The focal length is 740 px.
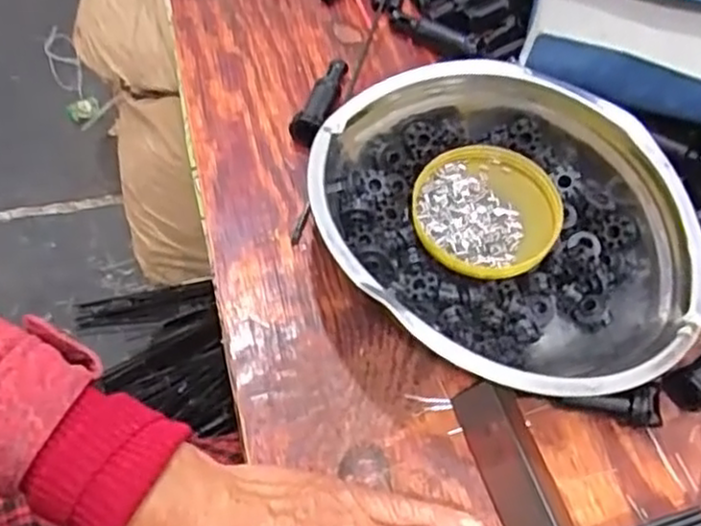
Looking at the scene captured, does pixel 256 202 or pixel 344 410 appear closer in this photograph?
pixel 344 410

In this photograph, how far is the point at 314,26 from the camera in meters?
0.53

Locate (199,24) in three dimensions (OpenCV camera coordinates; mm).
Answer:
(-106, -167, 515)

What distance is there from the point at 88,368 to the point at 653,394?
29.7 centimetres

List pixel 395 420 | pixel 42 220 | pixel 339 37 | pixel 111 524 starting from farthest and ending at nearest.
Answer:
pixel 42 220, pixel 339 37, pixel 395 420, pixel 111 524

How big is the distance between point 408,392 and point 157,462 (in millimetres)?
140

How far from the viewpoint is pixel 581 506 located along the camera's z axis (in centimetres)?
38.5

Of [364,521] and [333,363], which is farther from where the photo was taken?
[333,363]

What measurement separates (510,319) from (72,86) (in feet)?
4.21

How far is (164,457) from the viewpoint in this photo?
0.33 meters

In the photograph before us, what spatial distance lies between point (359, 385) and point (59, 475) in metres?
0.16

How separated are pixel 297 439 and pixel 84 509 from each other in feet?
0.37

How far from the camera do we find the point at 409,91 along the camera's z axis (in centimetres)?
43.8

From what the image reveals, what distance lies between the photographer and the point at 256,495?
34.4cm

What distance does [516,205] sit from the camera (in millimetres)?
436

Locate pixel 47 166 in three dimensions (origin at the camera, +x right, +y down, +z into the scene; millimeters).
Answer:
(-561, -179, 1368)

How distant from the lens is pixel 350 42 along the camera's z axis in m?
0.52

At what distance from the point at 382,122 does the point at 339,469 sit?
20.3 cm

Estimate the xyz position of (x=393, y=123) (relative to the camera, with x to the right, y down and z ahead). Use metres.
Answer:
(0.026, -0.084, 0.446)

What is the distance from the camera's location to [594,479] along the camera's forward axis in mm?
392

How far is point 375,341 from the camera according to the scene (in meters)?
0.42

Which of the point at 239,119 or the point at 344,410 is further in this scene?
the point at 239,119

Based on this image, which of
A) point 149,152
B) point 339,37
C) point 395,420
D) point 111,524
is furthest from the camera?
point 149,152
